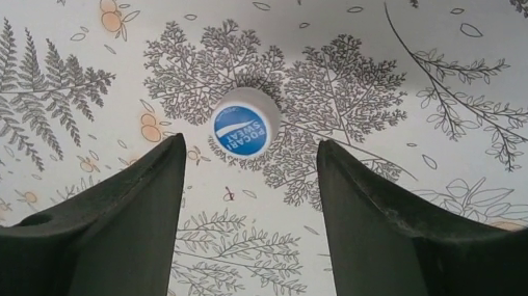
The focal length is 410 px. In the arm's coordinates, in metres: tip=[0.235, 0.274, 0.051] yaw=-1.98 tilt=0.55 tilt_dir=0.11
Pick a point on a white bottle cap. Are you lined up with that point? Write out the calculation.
White bottle cap: at (245, 116)
Where the gripper would land: (273, 111)
Offset right in the image ≈ -0.011 m
Offset up in the image ≈ -0.003 m
Image right, in the arm's axes = (cos(yaw), sin(yaw)) = (cos(-1.98), sin(-1.98)) = (-0.398, -0.917)
Image up, in the arm's axes = (-sin(yaw), cos(yaw)) = (0.917, -0.398)
Move = offset right * image right + offset up * image up = -0.011 * (-0.398, -0.917) + (-0.003) * (0.917, -0.398) = (0.002, 0.011) m
Target = tip + move = (0.235, 0.274) + (0.002, 0.011) = (0.237, 0.285) m
Distance to move = sqrt(0.002^2 + 0.011^2) = 0.011 m
Lined up (within 0.02 m)? 0.011 < 0.02, so yes
